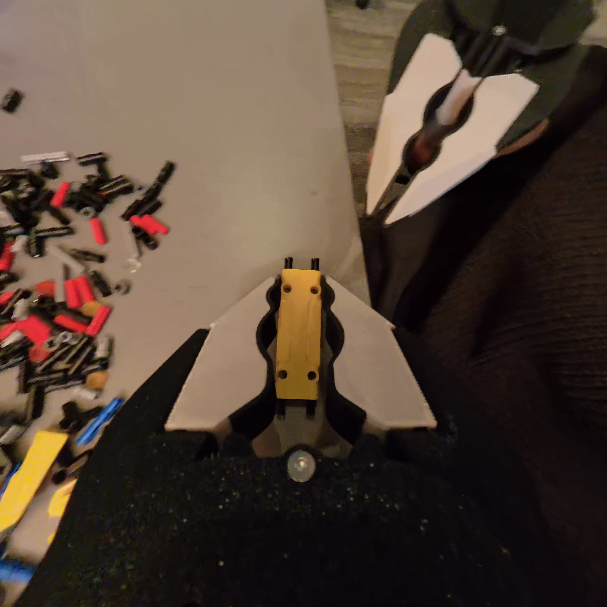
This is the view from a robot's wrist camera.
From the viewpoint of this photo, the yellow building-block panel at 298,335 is 6 inches away.
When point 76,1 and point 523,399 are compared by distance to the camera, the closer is point 523,399.
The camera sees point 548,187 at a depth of 6 inches.
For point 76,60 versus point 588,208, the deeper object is point 76,60.
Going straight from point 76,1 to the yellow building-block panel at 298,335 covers 12 inches.
